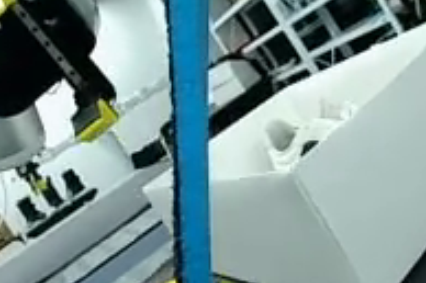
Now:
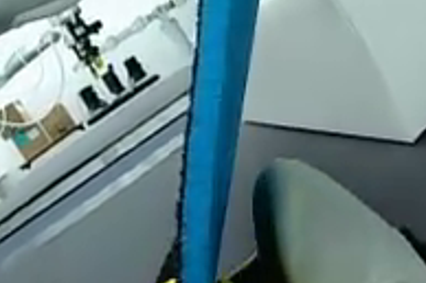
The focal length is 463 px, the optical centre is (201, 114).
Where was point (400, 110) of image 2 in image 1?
[360, 278]
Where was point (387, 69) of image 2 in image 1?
[353, 248]
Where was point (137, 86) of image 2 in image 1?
[76, 200]
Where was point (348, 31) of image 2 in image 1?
[316, 218]
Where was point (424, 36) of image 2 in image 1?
[386, 209]
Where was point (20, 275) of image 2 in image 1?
out of view
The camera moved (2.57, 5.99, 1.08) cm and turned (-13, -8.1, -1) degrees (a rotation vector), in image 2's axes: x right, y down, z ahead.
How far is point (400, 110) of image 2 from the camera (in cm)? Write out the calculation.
In image 1: (360, 278)
Lens distortion: too large to triangulate
Depth: about 30.7 cm
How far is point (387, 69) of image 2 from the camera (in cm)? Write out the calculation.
In image 1: (353, 248)
Lens distortion: too large to triangulate
Depth: about 30.1 cm
